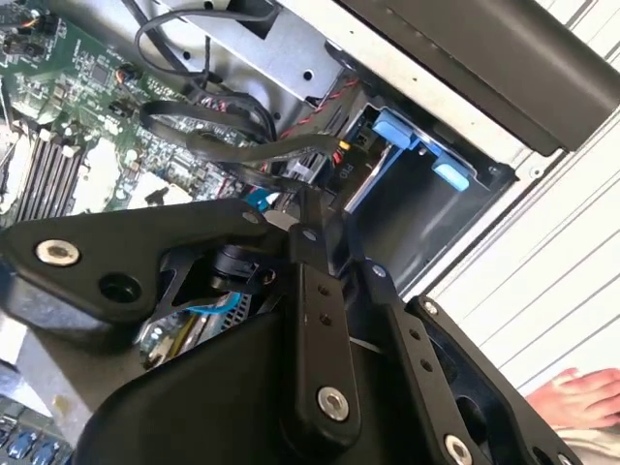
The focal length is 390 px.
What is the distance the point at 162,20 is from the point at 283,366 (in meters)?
0.20

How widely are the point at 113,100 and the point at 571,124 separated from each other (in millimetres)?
306

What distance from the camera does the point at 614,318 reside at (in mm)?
371

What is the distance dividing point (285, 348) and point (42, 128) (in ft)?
1.05

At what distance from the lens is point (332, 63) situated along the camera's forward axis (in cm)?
20.3

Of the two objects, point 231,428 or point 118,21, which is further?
point 118,21

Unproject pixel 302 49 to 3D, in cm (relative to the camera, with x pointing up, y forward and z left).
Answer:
(9.5, 20.1, 0.3)

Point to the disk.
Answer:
(373,180)

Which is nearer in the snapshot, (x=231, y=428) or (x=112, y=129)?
(x=231, y=428)

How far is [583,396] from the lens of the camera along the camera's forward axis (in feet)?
1.80

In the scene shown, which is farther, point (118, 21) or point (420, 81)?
point (118, 21)

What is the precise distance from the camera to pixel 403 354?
0.09 meters

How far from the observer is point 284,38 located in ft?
0.65

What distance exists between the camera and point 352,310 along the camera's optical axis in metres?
0.12

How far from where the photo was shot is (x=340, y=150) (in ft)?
0.54

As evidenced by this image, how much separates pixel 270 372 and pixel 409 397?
0.03 m

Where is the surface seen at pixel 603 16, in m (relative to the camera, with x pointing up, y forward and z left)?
(0.146, 0.259, -0.201)

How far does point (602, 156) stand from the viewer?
30.1 cm
